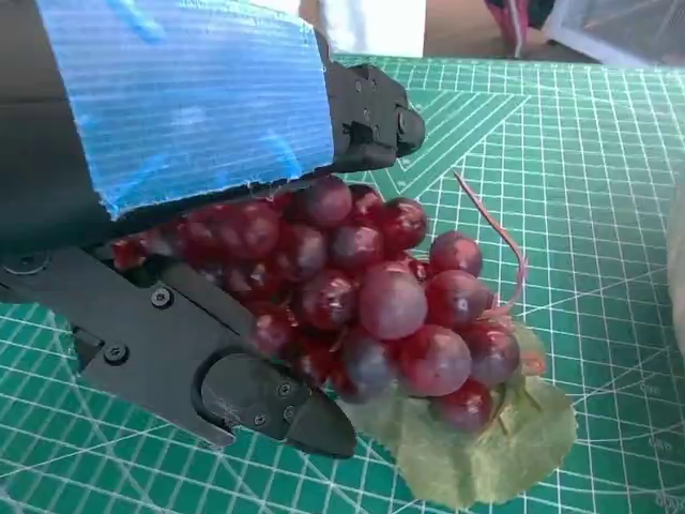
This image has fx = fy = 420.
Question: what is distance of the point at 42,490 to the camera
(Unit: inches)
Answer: 5.2in

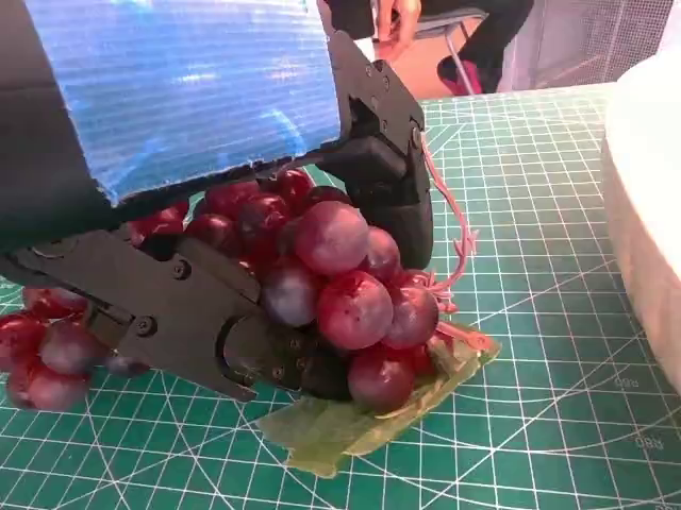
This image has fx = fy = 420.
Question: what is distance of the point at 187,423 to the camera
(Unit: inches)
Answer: 5.3in

